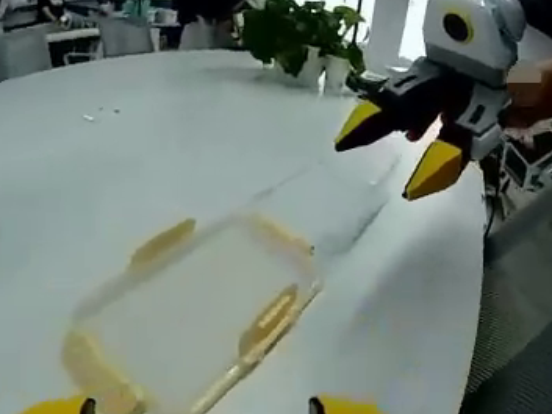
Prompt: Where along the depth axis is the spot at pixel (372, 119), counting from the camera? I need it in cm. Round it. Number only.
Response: 24

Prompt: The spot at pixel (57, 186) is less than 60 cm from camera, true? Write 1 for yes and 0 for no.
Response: 1

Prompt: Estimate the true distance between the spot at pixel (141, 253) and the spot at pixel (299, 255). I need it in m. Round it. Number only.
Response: 0.13

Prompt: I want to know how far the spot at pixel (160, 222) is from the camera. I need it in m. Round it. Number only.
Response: 0.28

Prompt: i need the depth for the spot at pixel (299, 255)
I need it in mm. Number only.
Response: 281

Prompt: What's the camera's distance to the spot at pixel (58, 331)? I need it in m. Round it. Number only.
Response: 0.16

